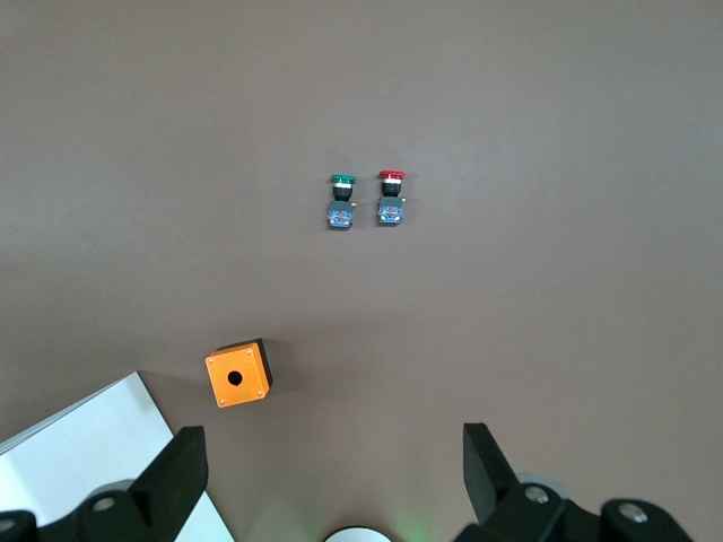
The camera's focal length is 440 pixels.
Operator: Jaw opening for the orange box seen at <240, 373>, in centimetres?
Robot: 8.4 cm
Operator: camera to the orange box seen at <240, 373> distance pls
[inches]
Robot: 25.2 in
